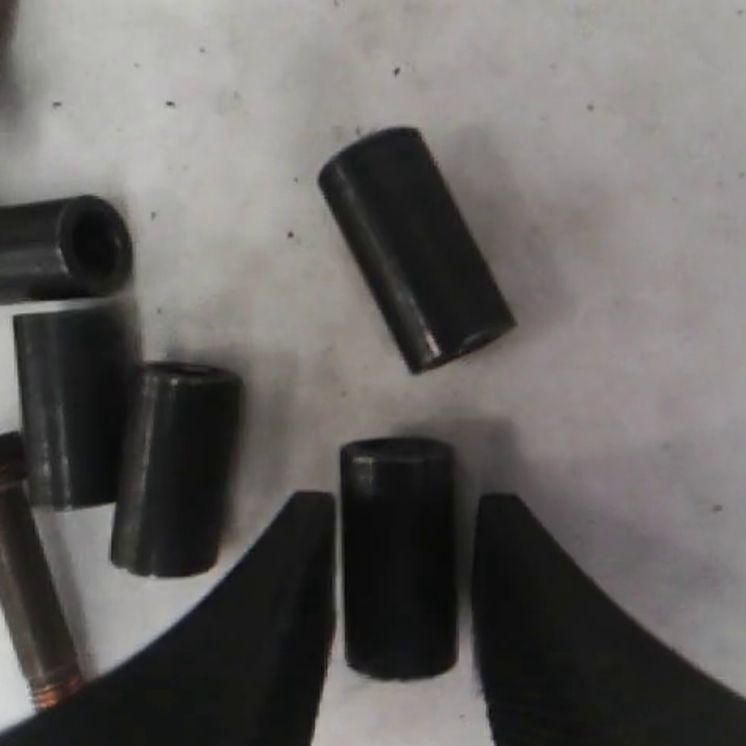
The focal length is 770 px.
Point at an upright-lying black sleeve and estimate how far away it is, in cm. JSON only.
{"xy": [397, 555], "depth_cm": 11.0}
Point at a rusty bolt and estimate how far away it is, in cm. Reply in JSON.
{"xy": [13, 572], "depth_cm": 14.1}
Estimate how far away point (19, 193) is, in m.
0.148
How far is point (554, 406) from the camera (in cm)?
11.9
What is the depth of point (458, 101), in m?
0.122
